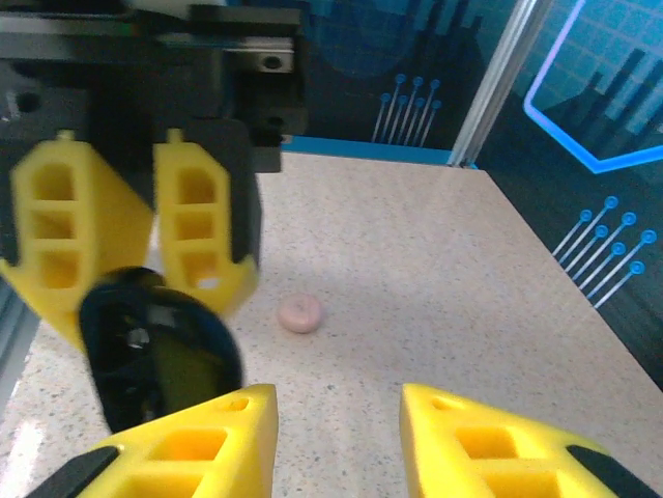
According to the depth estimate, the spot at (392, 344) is 46.6 cm from the camera.
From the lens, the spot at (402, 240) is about 61.4 cm away.
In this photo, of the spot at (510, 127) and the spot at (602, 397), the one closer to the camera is the spot at (602, 397).
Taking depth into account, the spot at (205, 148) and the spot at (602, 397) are 54.6 cm apart.
